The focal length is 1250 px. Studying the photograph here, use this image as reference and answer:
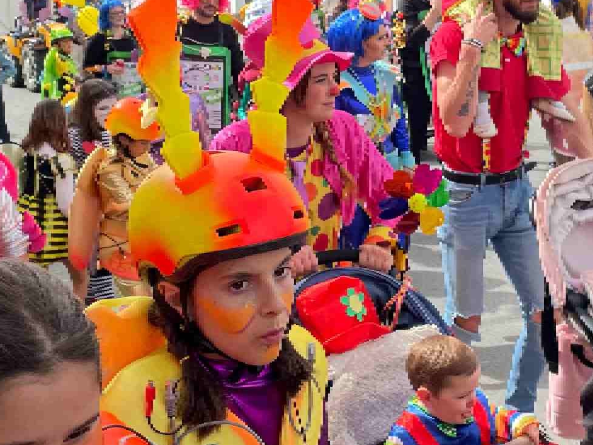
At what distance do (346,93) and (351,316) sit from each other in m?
4.22

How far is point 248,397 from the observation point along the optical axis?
111 inches

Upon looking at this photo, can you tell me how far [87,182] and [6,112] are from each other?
15699mm

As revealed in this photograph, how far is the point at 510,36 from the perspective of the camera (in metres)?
5.52

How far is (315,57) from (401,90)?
5672 mm

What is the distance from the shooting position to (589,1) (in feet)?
46.0

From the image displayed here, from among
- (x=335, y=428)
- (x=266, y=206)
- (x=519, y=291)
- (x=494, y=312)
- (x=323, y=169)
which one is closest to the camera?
(x=266, y=206)

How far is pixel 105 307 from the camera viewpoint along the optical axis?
2.86 m

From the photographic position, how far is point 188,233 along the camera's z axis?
2.70 metres

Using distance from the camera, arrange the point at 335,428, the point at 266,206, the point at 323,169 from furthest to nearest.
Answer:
the point at 323,169 > the point at 335,428 > the point at 266,206

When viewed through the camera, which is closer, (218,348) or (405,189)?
(218,348)

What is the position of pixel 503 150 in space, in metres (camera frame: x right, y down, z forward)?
(0.92, -0.32, 5.54)

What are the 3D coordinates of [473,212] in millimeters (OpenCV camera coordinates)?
(794, -43, 5583)

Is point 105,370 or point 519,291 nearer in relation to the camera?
point 105,370

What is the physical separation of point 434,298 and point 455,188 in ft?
9.82

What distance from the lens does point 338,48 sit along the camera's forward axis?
8.82m

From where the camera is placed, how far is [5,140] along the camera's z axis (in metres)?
16.1

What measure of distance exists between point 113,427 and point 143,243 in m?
0.85

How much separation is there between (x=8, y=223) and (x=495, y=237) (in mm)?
2192

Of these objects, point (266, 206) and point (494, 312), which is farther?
point (494, 312)

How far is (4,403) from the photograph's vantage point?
5.41 ft

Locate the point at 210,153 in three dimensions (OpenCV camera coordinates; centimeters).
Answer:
(-20, -16, 291)

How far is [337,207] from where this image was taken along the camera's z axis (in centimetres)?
486
